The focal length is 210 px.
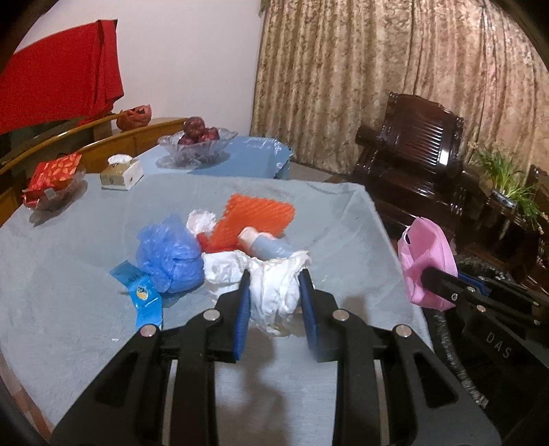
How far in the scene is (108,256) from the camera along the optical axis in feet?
0.885

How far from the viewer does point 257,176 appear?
585 mm

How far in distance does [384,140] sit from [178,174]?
5.318ft

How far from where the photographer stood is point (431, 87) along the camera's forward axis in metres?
1.164

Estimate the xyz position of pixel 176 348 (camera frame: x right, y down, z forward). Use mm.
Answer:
(-36, 44, 60)

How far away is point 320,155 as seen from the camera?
2.190 m

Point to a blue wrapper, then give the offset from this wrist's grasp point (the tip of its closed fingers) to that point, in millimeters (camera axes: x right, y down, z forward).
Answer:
(146,297), offset (-153, 51, 74)

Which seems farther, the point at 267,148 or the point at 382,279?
the point at 267,148

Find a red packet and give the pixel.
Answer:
(51,182)

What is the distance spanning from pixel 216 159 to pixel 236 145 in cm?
23.4

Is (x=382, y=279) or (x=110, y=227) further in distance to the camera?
(x=110, y=227)

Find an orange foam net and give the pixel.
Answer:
(257,218)

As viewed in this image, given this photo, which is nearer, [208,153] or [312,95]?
[208,153]

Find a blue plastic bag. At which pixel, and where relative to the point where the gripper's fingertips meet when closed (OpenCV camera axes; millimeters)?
(170,254), offset (-126, 0, 97)

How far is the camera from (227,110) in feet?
6.733

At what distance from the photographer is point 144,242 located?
0.213 meters

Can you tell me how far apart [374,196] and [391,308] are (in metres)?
1.133

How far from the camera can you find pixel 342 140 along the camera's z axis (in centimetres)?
199.0

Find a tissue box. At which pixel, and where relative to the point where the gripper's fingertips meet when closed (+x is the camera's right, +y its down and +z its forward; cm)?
(122, 173), offset (-40.5, -16.9, 30.5)

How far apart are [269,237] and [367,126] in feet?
4.014

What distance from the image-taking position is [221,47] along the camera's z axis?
60.42 inches

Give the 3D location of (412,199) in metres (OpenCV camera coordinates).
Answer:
(0.814, -0.152, 1.072)

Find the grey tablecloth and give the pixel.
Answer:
(69,281)
